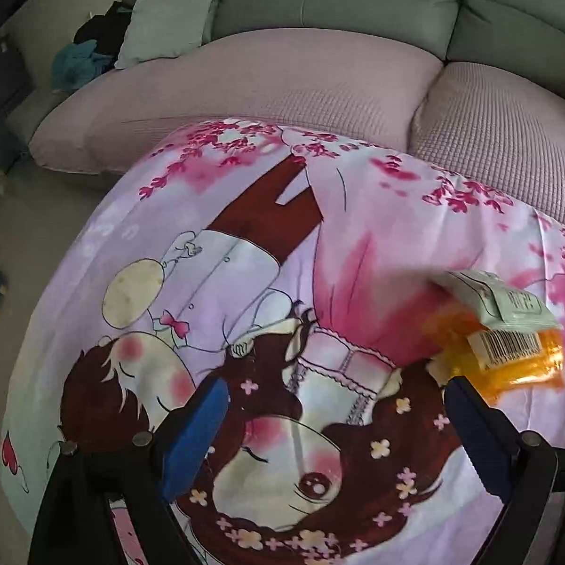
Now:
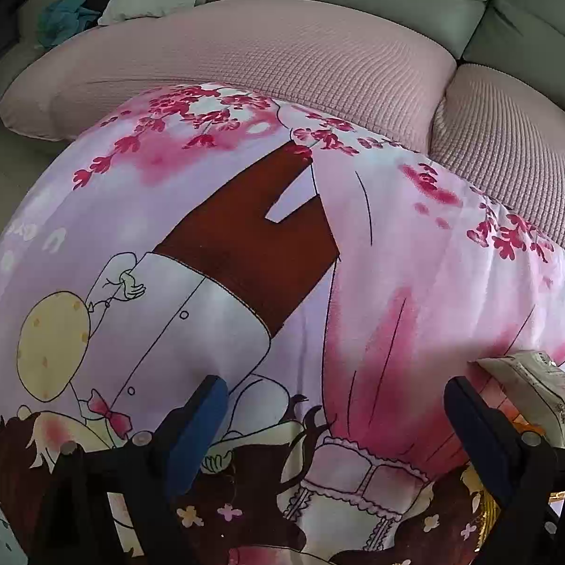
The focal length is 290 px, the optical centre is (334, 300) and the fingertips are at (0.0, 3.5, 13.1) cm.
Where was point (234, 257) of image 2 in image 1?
[255, 226]
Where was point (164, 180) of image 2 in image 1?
[207, 188]
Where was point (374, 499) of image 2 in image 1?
[352, 377]
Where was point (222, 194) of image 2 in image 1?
[247, 193]
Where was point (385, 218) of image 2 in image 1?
[355, 194]
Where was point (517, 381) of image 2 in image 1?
[453, 281]
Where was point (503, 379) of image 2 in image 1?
[444, 283]
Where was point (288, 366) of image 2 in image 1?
[290, 282]
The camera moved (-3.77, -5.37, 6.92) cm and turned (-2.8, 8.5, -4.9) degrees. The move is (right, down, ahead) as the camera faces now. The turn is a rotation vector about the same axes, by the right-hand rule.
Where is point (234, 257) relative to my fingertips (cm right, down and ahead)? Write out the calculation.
Same point in image 1: (255, 226)
Lens distortion: too large to triangulate
Estimated depth: about 13.4 cm
Right of the camera: about -4.9 cm
Down from the camera: about -2.1 cm
Offset = (right, down, depth) - fingertips = (-4.9, -2.1, 13.4) - (0.0, 3.5, 13.1) = (-4.9, -5.6, 0.3) cm
Would closing now pinch that exact spot? no
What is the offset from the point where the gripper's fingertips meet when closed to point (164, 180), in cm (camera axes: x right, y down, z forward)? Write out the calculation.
Same point in image 1: (207, 188)
Lens distortion: too large to triangulate
Estimated depth: about 14.5 cm
Right of the camera: about -10.4 cm
Down from the camera: about -7.4 cm
Offset = (right, down, depth) - fingertips = (-10.4, -7.4, 14.5) - (0.0, 3.5, 13.1) = (-10.4, -10.9, 1.4) cm
Would closing now pinch that exact spot? no
